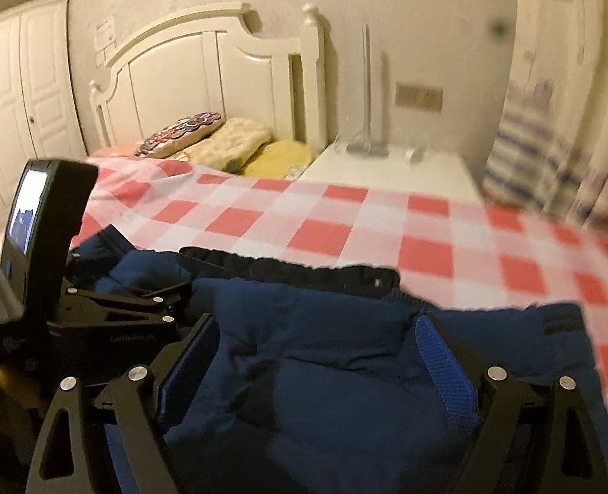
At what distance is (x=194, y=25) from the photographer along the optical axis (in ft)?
2.682

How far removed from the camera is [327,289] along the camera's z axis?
0.212 m

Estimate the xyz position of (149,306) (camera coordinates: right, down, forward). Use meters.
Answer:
(-0.098, 0.038, 0.151)

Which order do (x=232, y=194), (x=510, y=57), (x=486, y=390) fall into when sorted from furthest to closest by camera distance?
(x=510, y=57), (x=232, y=194), (x=486, y=390)

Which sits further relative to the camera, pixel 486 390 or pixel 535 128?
pixel 535 128

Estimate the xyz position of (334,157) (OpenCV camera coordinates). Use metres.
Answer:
(0.101, -0.303, 0.889)

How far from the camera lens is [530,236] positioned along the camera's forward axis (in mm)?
266

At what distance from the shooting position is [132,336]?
123mm

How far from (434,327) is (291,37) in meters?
1.103

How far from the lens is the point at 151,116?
1.189 meters

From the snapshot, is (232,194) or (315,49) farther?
(315,49)

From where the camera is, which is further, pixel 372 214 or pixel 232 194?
pixel 232 194

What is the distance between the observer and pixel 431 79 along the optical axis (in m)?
0.761

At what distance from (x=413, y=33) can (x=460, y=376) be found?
1.037 metres

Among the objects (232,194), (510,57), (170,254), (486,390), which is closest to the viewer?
(486,390)

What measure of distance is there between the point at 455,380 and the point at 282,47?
1083 mm

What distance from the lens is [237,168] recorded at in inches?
34.44

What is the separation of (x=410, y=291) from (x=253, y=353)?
0.478ft

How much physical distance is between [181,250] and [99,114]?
6.017 feet

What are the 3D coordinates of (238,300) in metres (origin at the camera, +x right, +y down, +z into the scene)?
(-0.042, 0.034, 0.169)

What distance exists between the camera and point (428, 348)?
92 mm

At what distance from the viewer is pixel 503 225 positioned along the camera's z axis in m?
0.288

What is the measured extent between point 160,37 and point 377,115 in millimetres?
1084
